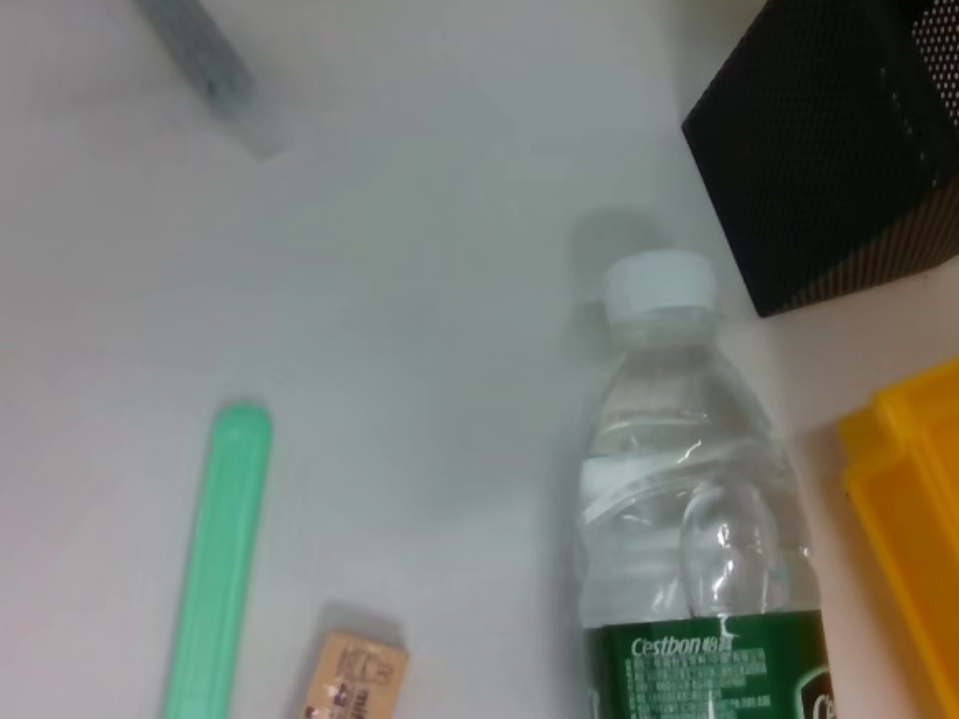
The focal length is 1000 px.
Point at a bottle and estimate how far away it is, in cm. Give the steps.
Position in the image: (704, 537)
Opposite edges: (579, 506), (796, 477)
Apparent span = √((796 − 579)² + (506 − 477)²) = 219 px
Real span ≈ 5.7 cm
Depth = focal length × real span ÷ apparent span = 1000 × 5.7 ÷ 219 = 26.0 cm
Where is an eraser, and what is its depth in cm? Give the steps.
Position in the image: (351, 680)
Opposite edges: (313, 670), (398, 692)
Apparent span = √((398 − 313)² + (692 − 670)²) = 88 px
Real span ≈ 2.2 cm
Depth = focal length × real span ÷ apparent span = 1000 × 2.2 ÷ 88 = 25.0 cm
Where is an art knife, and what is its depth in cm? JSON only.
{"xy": [216, 552], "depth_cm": 26.3}
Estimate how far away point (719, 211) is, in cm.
32.2
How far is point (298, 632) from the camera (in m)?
0.264
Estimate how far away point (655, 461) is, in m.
0.251
